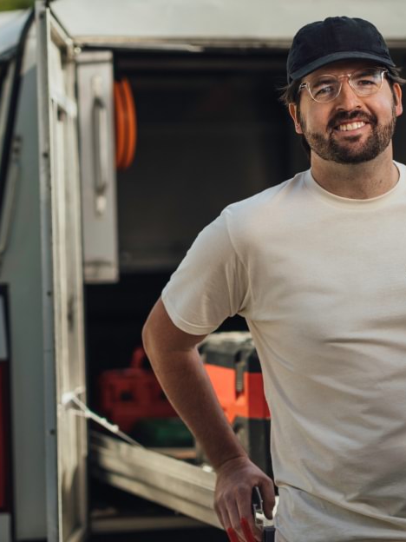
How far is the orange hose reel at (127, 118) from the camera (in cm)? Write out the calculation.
Endpoints: (124, 77), (127, 168)
Actual size ~ 32.5 cm
Size in the image = sqrt((127 - 124)**2 + (168 - 77)**2) = 91 px
Focal length ~ 1160 px
Depth = focal length * actual size / size in the image = 1160 * 32.5 / 91 = 414.3 cm
